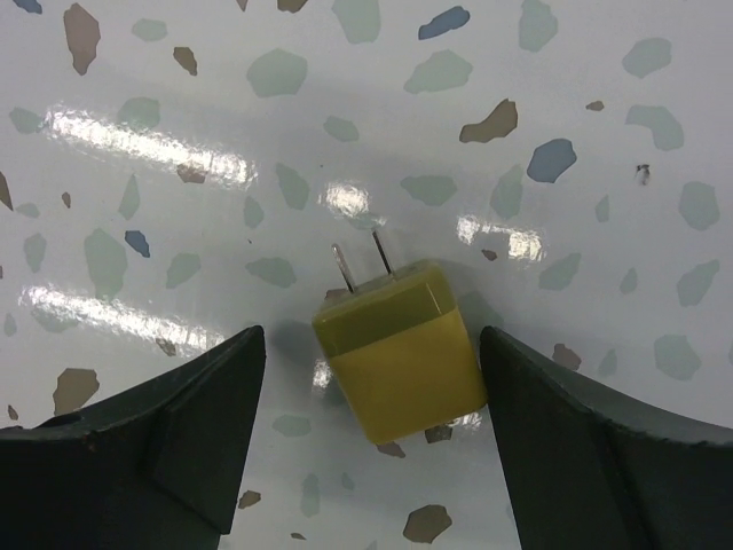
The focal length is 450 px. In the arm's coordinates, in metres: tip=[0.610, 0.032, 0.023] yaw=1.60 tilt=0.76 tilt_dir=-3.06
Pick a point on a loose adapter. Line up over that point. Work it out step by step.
Loose adapter: at (400, 361)
Where the gripper would land: (371, 336)
Error right in the picture ≈ 0.009 m
Error up in the picture ≈ -0.003 m
Picture right, in the arm's axes = (cos(yaw), sin(yaw)) = (cos(1.60), sin(1.60)) = (-0.029, 1.000)
Picture up, in the arm's axes = (-sin(yaw), cos(yaw)) = (-1.000, -0.029)
Move = error right × picture right + error up × picture up = 0.009 × (-0.029, 1.000) + (-0.003) × (-1.000, -0.029) = (0.003, 0.009) m
Target = tip + move = (0.610, 0.032) + (0.003, 0.009) = (0.613, 0.041) m
Length of the move = √(0.003² + 0.009²) = 0.009 m
Lined up before the move (within 0.02 m)? 0.009 < 0.02, so yes
